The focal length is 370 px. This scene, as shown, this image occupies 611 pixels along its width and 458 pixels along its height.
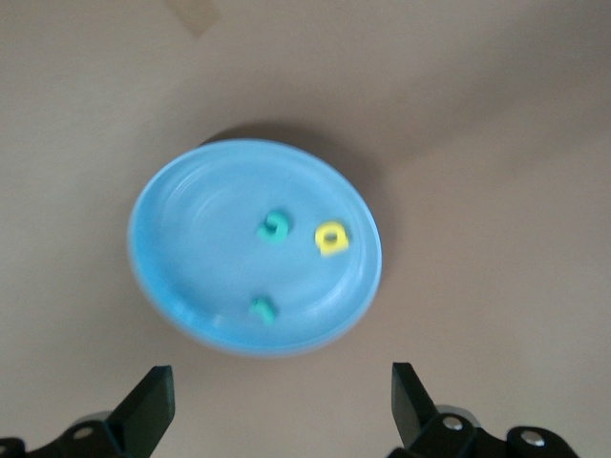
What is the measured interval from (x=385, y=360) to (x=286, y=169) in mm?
226

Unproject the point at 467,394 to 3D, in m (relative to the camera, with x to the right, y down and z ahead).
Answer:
(0.172, 0.175, 0.397)

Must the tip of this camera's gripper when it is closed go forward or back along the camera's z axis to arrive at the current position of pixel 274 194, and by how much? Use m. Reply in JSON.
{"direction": "forward", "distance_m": 0.120}

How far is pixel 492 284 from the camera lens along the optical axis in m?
0.324

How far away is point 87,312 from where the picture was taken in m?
0.362

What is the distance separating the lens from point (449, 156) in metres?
0.271

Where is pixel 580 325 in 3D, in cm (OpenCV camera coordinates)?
(25.5, 8.7, 34.4)

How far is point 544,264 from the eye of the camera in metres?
0.312

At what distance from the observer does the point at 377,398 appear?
406 millimetres

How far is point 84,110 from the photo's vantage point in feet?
0.868

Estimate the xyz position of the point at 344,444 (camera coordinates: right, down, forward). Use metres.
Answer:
(0.044, 0.259, 0.451)

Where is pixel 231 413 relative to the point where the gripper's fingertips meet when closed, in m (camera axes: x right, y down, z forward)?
(-0.080, 0.149, 0.266)

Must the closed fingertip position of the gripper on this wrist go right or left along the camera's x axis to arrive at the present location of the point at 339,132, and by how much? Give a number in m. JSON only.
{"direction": "right", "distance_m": 0.032}

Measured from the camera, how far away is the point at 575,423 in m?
0.413

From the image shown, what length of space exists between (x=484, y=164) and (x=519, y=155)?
0.99 inches

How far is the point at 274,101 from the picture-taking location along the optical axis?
0.256 metres

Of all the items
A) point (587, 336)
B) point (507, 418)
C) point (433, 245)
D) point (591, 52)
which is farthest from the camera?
point (507, 418)

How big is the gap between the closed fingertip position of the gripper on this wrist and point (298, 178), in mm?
151

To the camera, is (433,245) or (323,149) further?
(433,245)

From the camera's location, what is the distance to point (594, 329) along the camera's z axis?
1.132 feet

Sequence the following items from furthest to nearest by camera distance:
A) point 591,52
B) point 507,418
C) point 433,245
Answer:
point 507,418 > point 433,245 > point 591,52

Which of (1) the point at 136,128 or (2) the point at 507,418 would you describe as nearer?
(1) the point at 136,128

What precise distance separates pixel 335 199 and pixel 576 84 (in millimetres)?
177

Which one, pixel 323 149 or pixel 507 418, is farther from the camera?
pixel 507 418

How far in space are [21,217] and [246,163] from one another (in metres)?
0.205

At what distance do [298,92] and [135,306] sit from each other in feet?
0.831

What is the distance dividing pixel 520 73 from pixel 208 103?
0.211m
